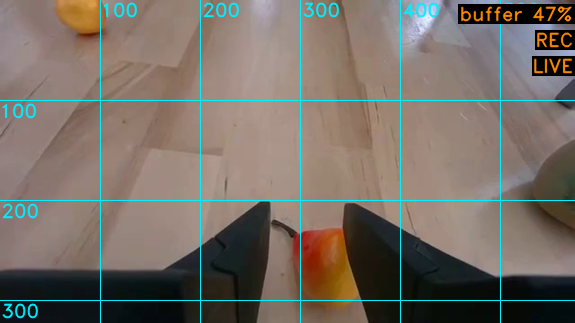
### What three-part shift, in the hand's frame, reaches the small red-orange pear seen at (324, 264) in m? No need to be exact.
0.00 m right, 0.02 m down, 0.00 m back

